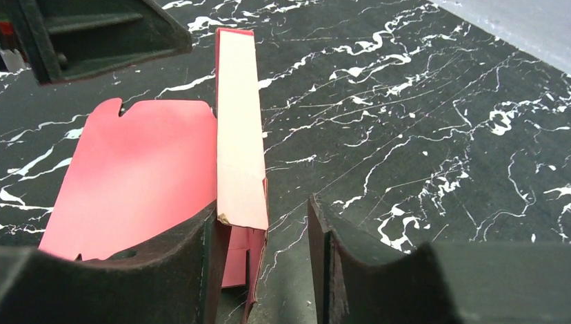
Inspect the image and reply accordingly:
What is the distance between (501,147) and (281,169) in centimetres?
21.9

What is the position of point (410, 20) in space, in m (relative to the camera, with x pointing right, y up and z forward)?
(0.178, 0.201, 0.426)

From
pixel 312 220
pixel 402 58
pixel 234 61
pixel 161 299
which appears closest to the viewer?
pixel 161 299

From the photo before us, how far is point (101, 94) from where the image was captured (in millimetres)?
264

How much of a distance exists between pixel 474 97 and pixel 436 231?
194 millimetres

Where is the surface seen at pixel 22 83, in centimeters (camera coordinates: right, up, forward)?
(-23.2, 6.9, 26.1)

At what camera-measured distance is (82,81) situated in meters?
0.271

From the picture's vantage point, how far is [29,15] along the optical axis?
0.398 ft

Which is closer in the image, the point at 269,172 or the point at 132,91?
the point at 269,172

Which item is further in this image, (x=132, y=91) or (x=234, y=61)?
(x=132, y=91)

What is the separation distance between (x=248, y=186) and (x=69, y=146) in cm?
18.4

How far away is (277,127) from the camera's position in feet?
0.873

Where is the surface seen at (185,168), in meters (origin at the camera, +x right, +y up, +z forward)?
(-0.076, -0.005, 0.228)

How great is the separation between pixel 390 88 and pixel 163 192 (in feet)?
0.816

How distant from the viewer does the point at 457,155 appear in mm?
274

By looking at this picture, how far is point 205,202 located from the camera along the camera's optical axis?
0.213 meters

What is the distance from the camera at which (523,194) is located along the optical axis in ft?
0.838

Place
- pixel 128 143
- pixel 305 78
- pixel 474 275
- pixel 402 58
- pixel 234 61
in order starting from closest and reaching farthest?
pixel 474 275, pixel 234 61, pixel 128 143, pixel 305 78, pixel 402 58

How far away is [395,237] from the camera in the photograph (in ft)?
0.706

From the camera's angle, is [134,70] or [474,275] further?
[134,70]

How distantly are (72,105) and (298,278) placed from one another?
0.235 meters

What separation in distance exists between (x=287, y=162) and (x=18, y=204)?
0.618 feet

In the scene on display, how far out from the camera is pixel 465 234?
22.4 centimetres
